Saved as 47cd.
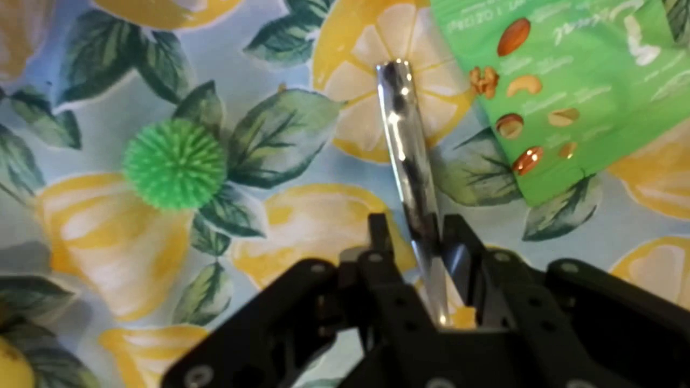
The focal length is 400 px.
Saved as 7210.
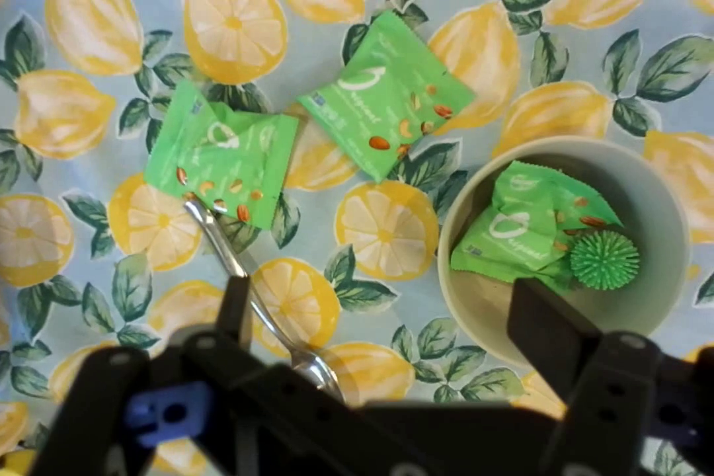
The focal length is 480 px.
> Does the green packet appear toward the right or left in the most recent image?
Left
